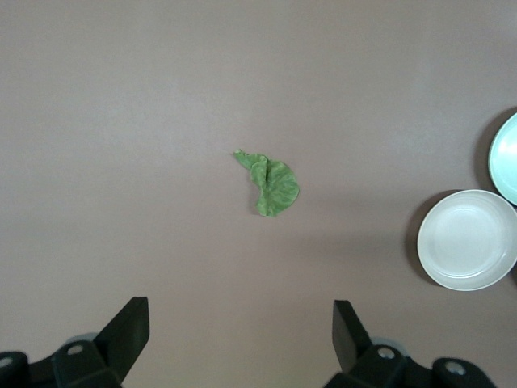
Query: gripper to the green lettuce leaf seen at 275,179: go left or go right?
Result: Right.
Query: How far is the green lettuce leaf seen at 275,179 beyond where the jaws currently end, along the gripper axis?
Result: About 44.0cm.
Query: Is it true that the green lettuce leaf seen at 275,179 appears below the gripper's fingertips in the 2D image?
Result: No.
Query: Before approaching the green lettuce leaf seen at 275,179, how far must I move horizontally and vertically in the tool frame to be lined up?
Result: 3.8cm to the right, then 5.7cm up.
